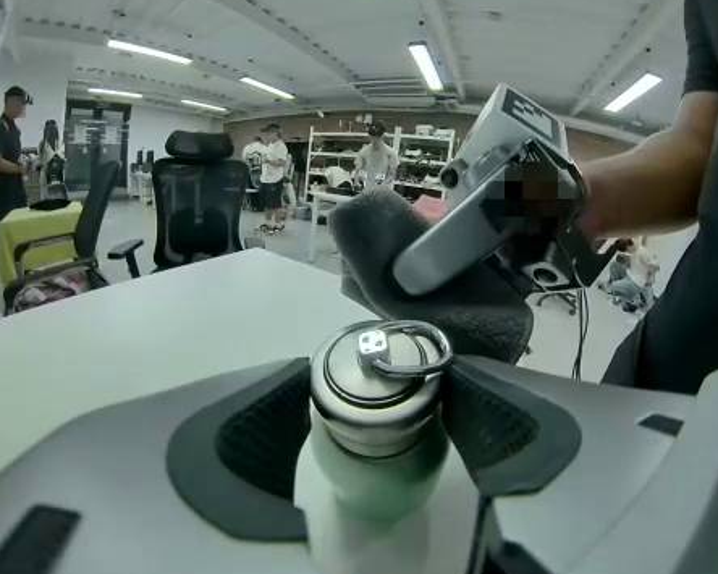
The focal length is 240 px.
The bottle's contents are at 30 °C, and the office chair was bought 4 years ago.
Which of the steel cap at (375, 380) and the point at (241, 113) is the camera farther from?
The point at (241, 113).
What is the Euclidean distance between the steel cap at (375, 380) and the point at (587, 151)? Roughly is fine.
5.3 m.
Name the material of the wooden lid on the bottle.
It isn't wooden; the lid is metal.
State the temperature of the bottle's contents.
The bottle's contents are at 30 °C.
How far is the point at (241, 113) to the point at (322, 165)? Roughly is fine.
2.4 m.
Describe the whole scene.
In a large, brightly lit workroom, a gripper in the foreground holds a bottle next to a white table, and a person's arm reaches in with another device holding a grey cloth. Behind the table are black office chairs, several people and shelves full of items. Long strip lights run across the white ceiling.
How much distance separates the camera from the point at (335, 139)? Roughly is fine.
4.2 m.
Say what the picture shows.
A gripper holds a bottle with a metal lid while a second handheld device grips a dark grey cloth beside a white table.
